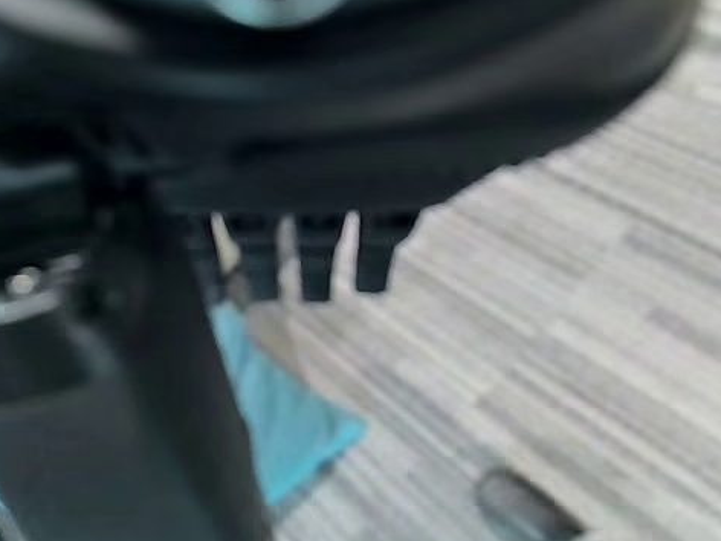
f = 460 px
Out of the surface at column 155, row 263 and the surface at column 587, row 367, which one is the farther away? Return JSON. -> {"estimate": "surface at column 587, row 367"}
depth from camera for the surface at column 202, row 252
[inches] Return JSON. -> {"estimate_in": 4.2}
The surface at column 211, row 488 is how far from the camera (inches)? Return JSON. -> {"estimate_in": 3.4}
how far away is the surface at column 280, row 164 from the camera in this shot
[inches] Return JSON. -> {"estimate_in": 2.5}
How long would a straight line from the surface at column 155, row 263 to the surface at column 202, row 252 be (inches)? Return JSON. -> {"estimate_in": 1.5}
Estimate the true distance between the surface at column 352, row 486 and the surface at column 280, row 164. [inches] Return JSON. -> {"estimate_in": 23.6}
